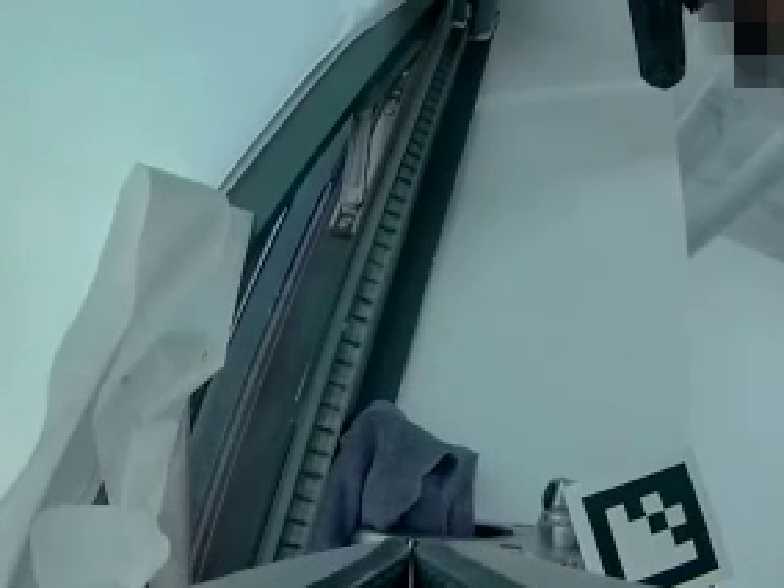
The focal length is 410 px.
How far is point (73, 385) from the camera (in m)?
0.202
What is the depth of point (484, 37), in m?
0.421
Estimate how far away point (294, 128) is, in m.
0.322
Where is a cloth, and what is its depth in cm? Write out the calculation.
Pixel: (401, 467)
Opposite edges: (328, 470), (473, 516)
Span in the image = √((473 − 328)² + (516 − 470)²) = 152 px
Real span ≈ 9.6 cm
Depth = focal length × real span ÷ span in the image = 410 × 9.6 ÷ 152 = 25.9 cm
